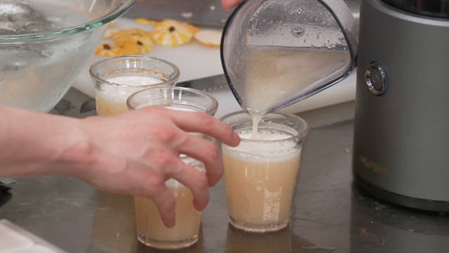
<question>Distance of pixel (362, 150) from the lens?
A. 133cm B. 241cm</question>
<answer>A. 133cm</answer>
<question>Depth estimate for the tall drinking glass near (179, 190), please.
A. 124cm B. 178cm</question>
<answer>A. 124cm</answer>
<question>is pixel (208, 57) nearer to camera compared to pixel (280, 161)
A. Yes B. No</question>
<answer>B. No</answer>
<question>Does the gap between the lens and pixel (186, 176) exceed 70cm?
A. Yes B. No</question>
<answer>A. Yes</answer>
<question>In the actual world, the tall drinking glass near (179, 190) is how far from pixel (362, 150)?
A. 39cm B. 19cm C. 80cm</question>
<answer>B. 19cm</answer>
